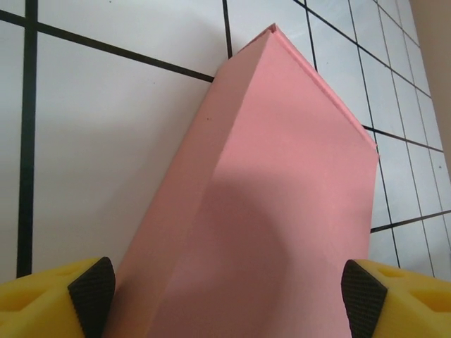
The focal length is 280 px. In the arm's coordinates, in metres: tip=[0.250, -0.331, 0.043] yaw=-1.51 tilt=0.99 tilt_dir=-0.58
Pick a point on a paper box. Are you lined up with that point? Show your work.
Paper box: at (282, 176)
Going straight down, the gripper lands at: (228, 272)
Offset right in the picture ≈ 0.025 m
Offset up in the picture ≈ 0.037 m
Picture right, in the arm's axes = (cos(yaw), sin(yaw)) = (cos(-1.51), sin(-1.51)) = (0.061, -0.998)
Picture up, in the arm's axes = (-sin(yaw), cos(yaw)) = (0.998, 0.061)
Move = offset right × picture right + offset up × picture up = 0.025 × (0.061, -0.998) + 0.037 × (0.998, 0.061) = (0.038, -0.023) m
Target = tip + move = (0.250, -0.331) + (0.038, -0.023) = (0.288, -0.354) m
Distance to move = √(0.038² + (-0.023)²) = 0.044 m
Lined up (within 0.02 m)? 0.044 ≥ 0.02, so no
